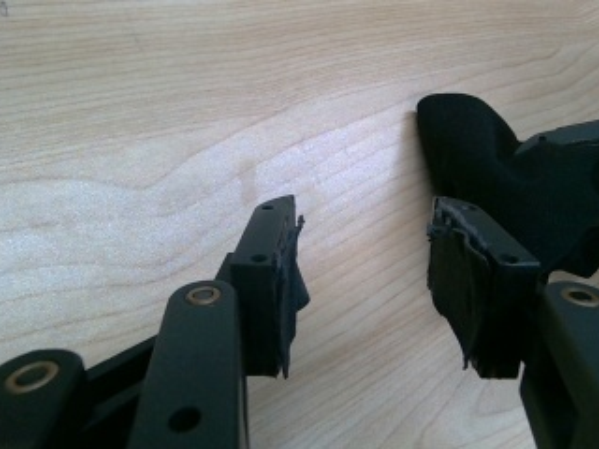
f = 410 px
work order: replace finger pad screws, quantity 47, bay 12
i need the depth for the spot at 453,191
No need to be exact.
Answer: It's about 6 inches away.
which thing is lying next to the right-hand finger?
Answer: a black, cloth-like item is next to the right-hand finger.
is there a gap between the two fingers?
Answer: yes, there is.
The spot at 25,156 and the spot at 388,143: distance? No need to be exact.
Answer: Around 5 inches, point to point.
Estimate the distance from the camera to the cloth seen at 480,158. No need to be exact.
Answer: Close to 6 inches.
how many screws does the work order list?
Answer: it lists 47 screws.
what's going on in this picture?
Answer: a black two-fingered gripper is held over a pale wood-grain surface, with a dark, soft-looking item off to the right.
